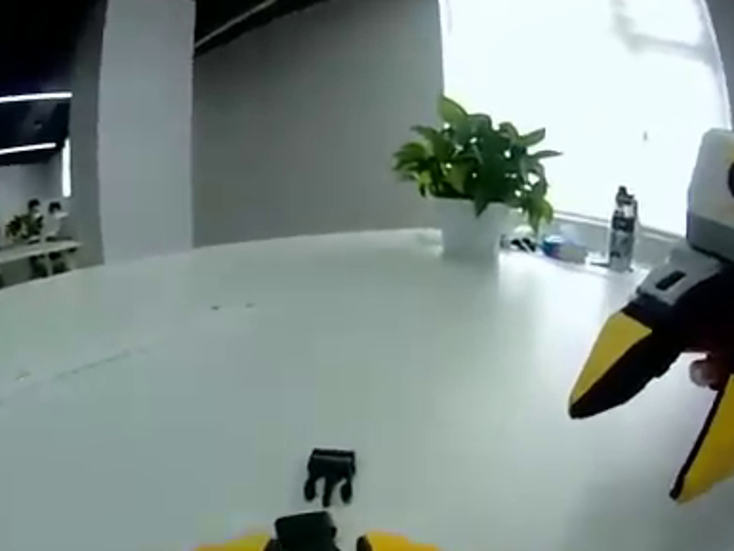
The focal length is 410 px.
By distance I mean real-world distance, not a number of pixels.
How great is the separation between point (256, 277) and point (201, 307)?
15.9cm

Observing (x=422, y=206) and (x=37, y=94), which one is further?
(x=37, y=94)

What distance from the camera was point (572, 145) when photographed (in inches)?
77.72

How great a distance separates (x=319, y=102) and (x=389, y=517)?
2923mm

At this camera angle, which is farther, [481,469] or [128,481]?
[481,469]

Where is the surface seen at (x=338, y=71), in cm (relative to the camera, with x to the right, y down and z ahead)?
(-14.5, -145.2, 259.5)

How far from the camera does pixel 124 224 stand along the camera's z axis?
2.375m

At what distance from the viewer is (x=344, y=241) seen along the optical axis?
107.7cm

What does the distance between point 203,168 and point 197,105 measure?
2.161 ft

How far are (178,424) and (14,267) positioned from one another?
3.445 metres

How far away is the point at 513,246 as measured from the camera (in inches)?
50.07

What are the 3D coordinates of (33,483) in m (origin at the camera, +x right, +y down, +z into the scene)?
(-0.142, 0.084, 0.111)

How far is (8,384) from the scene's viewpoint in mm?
191

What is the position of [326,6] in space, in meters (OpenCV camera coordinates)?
(-0.200, -2.060, 2.558)

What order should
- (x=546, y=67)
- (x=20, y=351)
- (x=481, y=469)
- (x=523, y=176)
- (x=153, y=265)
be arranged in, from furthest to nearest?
(x=546, y=67) > (x=523, y=176) > (x=153, y=265) > (x=20, y=351) > (x=481, y=469)

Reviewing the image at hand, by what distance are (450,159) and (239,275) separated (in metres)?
0.545

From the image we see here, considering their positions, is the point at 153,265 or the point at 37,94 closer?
the point at 153,265

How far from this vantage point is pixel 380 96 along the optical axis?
2.481 m

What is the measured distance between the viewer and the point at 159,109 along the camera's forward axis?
247.0 cm

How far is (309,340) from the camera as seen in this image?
312 mm

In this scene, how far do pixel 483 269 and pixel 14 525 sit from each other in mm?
753

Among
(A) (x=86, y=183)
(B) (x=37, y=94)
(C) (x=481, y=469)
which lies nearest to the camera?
(C) (x=481, y=469)

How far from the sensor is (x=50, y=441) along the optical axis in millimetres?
143
